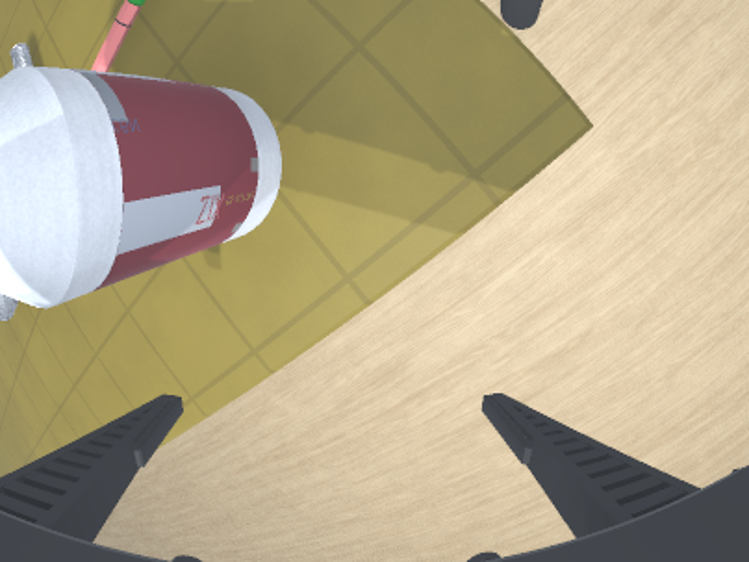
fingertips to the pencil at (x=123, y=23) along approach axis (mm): 45
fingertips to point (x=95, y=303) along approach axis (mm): 89
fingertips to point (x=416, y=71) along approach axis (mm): 11
